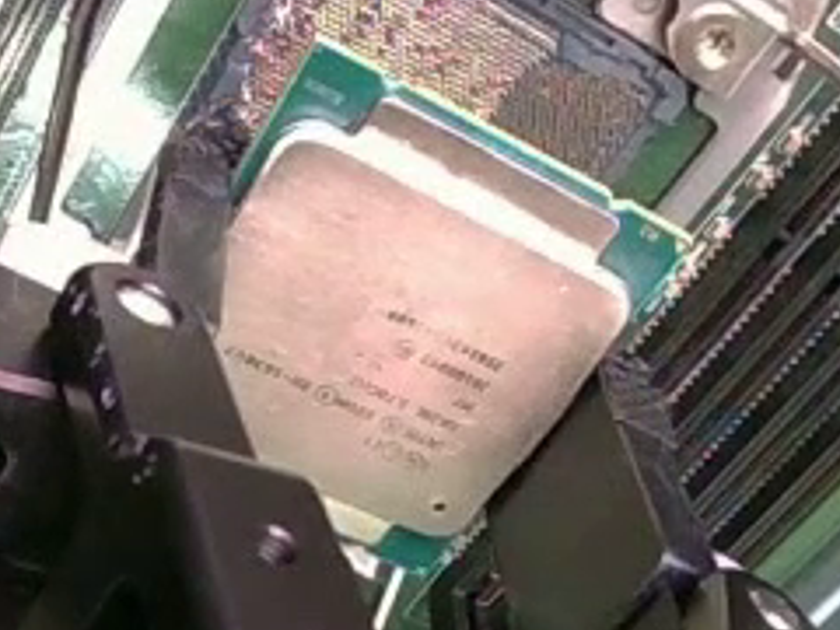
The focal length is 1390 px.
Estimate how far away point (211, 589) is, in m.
0.081
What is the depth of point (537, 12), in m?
0.160
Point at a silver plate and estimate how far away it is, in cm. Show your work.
Location: (418, 302)
Endpoints: (233, 225), (564, 408)
Size in pixels = √((564 − 233)² + (408 − 225)²) = 378 px
Physical size ≈ 4.1 cm
Distance = focal length × physical size / size in pixels = 1390 × 4.1 / 378 = 15.1 cm
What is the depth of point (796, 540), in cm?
20.5
